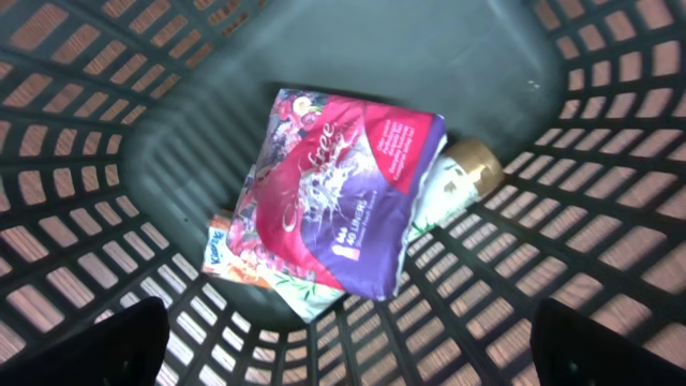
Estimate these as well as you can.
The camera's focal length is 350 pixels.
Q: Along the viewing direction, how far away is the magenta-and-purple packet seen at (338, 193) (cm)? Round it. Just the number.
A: 23
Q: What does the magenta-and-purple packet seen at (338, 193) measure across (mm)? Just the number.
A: 115
